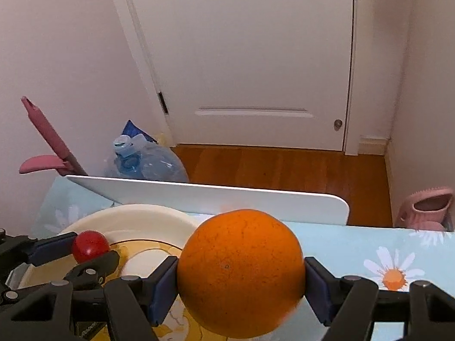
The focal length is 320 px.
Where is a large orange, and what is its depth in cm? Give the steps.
Pixel: (239, 268)
Edges: (177, 274), (304, 274)
Size in the image = 304 - 177 = 127 px
True size ≈ 5.0 cm
Distance = focal length × true size / size in the image = 320 × 5.0 / 127 = 12.6 cm
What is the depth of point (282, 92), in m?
1.178
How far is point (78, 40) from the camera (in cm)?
84.2
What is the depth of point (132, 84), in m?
1.183
